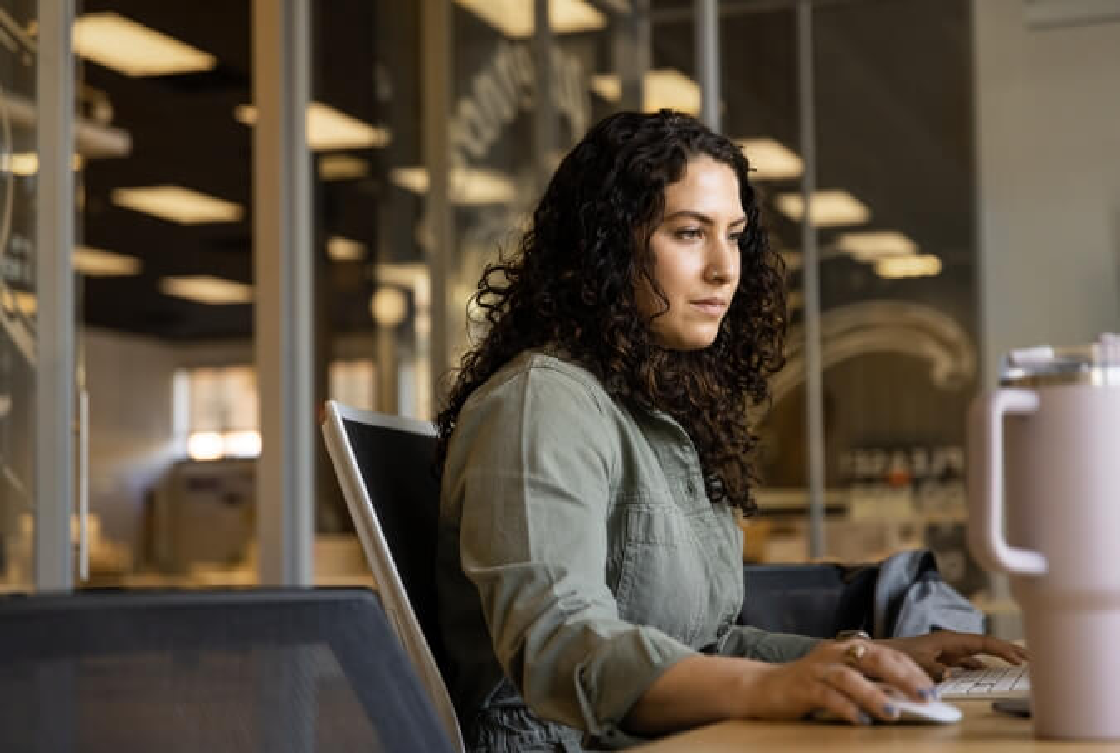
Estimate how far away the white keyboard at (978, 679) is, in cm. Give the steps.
Edges: (937, 686), (1030, 686)
True size ~ 7.5 cm
Size in the image = 1030 - 937 = 93 px
Focal length ~ 1530 px
Depth = focal length * true size / size in the image = 1530 * 7.5 / 93 = 123.4 cm
